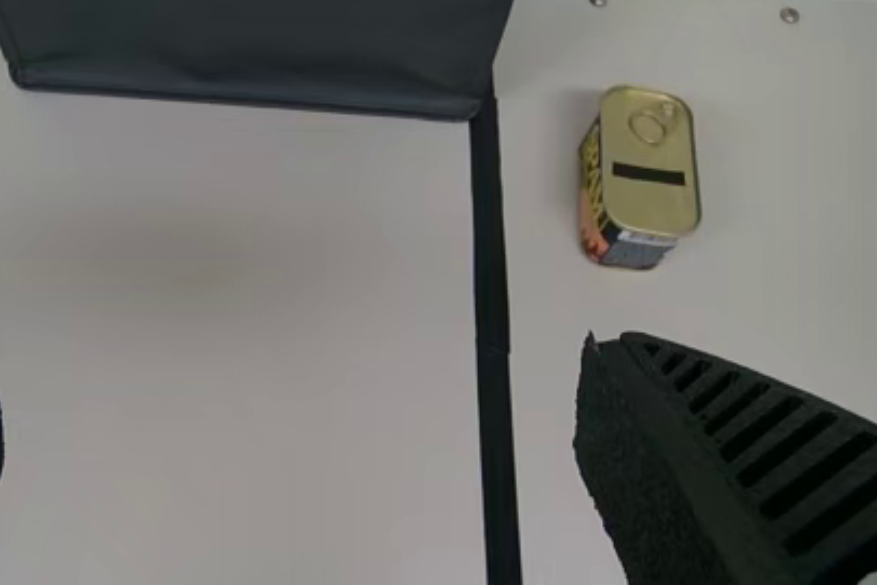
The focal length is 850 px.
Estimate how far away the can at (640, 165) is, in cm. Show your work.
True size ≈ 10.8 cm
Edge pixels: (640, 89), (640, 268)
Apparent size = 268 − 89 = 179 px
Distance = focal length × true size / apparent size = 850 × 10.8 / 179 = 51.3 cm
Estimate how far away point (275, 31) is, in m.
0.487
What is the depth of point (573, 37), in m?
0.582
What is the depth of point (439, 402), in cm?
46.0
